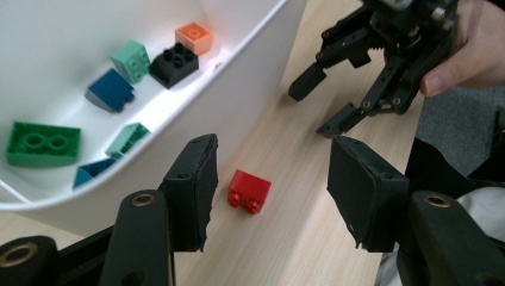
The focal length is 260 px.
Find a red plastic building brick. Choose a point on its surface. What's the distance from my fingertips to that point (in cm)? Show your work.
Where the fingertips would meet: pixel (274, 160), depth ≈ 11.4 cm
Red plastic building brick: pixel (249, 187), depth ≈ 21.1 cm
Ahead = object depth − fingertip depth = 21.1 − 11.4 = 9.7 cm
Right of the fingertips ≈ -1.2 cm
Down from the fingertips ≈ 2.9 cm
Distance = √(ahead² + right² + down²) = √(9.7² + (-1.2)² + 2.9²) = 10.2 cm
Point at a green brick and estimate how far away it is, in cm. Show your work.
Pixel: (43, 145)
Edges: (40, 165), (44, 125)
Size in the image = √((44 − 40)² + (165 − 125)²) = 40 px
Physical size ≈ 3.5 cm
Depth = focal length × physical size / size in the image = 260 × 3.5 / 40 = 22.8 cm
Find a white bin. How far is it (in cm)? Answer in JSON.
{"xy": [62, 36], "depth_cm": 22.5}
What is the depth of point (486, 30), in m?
0.200
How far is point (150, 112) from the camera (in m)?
0.268
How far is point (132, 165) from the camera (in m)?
0.093
